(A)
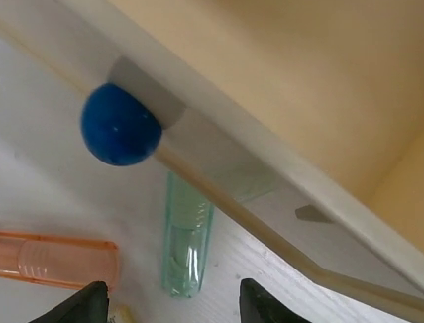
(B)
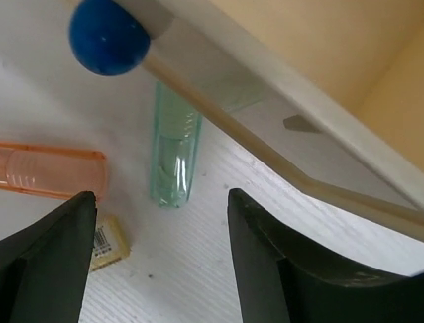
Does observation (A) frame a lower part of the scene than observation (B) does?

no

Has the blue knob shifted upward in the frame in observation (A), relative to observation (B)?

no

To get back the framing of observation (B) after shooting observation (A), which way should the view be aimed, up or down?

down

